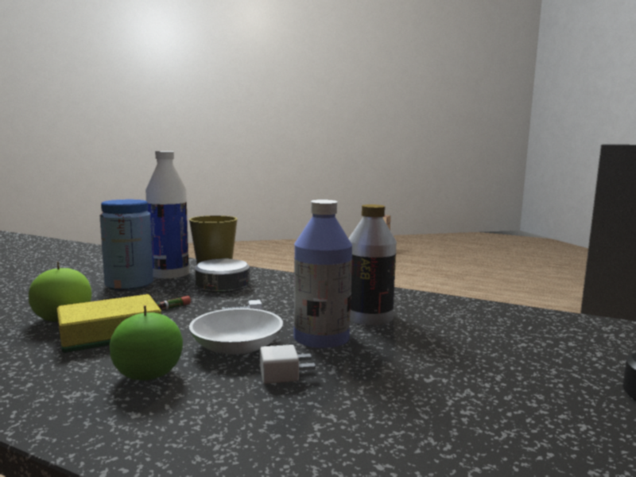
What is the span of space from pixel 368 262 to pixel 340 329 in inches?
3.88

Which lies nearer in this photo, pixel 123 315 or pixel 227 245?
pixel 123 315

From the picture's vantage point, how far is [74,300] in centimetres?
60.7

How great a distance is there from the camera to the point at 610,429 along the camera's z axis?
40.7cm

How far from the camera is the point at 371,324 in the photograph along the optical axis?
2.075ft

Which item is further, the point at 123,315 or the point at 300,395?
the point at 123,315

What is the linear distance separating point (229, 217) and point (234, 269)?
0.16 meters

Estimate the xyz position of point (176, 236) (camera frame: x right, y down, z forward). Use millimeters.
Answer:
(-237, -3, 825)

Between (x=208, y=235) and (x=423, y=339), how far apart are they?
406mm

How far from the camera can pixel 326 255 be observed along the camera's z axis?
54.0 centimetres

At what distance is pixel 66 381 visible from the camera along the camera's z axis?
1.554ft

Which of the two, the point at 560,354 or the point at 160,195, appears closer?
the point at 560,354

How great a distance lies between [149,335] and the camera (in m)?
0.46

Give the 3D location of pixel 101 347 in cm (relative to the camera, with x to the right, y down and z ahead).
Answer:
(-24.1, 12.2, 55.1)

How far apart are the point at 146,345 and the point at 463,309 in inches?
17.23

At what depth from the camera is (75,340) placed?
0.54 m

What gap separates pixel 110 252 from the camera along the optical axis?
74.2 centimetres
